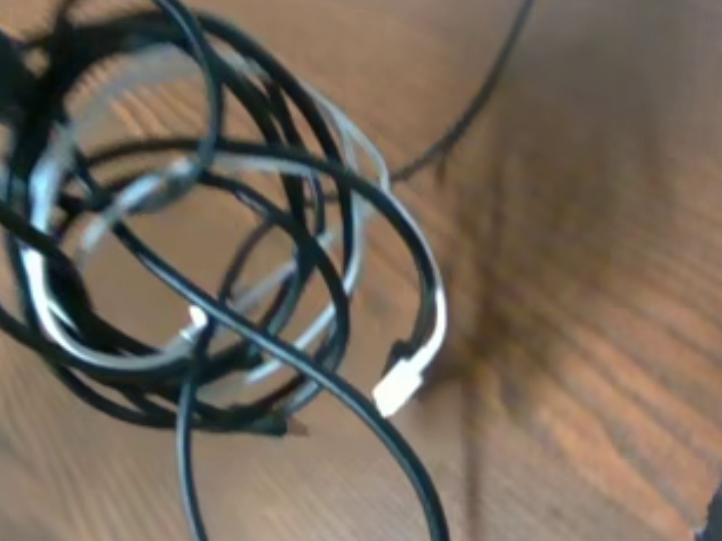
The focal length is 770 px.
As far as I can tell, the spot at (523,212) is 34.4 cm from the camera.
In this image, the depth of the spot at (15,382) is roughly 44.9 cm.
Checking the spot at (539,457) against the spot at (74,537), the one with less depth is the spot at (539,457).
In the real scene, the spot at (74,537) and the spot at (523,212) are separated by 27.2 cm, point to point.
From where the picture was taken, the spot at (71,419) is about 41.3 cm away.
The camera depth at the spot at (443,252) is 35.3 cm.
